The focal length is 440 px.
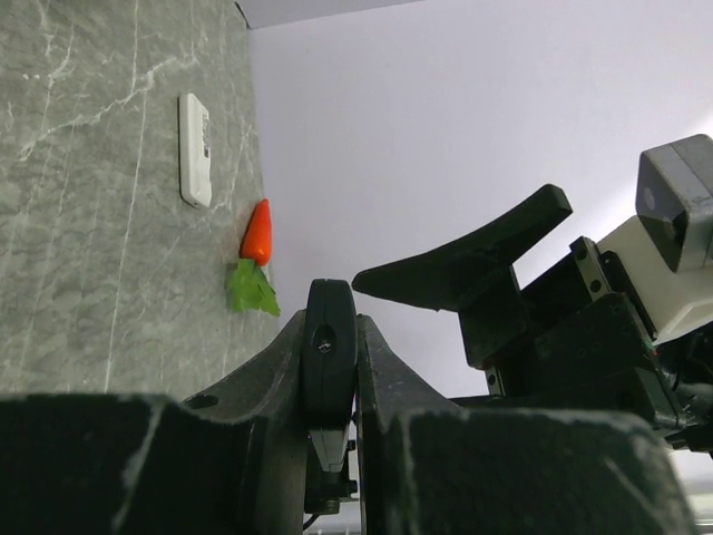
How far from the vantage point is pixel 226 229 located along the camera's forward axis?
2.011 ft

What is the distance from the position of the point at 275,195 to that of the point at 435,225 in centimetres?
31.2

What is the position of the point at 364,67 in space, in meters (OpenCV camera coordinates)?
(0.019, -0.390, 0.835)

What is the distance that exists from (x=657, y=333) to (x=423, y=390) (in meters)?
0.149

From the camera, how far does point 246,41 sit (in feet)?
2.669

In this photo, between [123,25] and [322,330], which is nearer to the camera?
[322,330]

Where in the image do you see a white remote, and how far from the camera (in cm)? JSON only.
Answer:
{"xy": [195, 149], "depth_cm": 50.0}

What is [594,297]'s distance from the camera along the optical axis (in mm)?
199

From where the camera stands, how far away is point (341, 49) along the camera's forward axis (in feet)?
2.756

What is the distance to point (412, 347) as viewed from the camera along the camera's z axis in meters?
0.824

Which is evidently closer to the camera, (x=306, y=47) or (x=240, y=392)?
(x=240, y=392)

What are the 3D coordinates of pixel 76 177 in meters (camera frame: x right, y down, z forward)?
(-0.212, -0.070, 0.328)

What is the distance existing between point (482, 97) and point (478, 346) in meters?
0.689

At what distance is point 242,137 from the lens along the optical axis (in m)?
0.726

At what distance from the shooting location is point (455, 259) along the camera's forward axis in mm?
236

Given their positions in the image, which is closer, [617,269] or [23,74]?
[617,269]

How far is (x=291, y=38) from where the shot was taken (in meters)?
0.850

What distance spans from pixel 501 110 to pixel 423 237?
0.908 feet
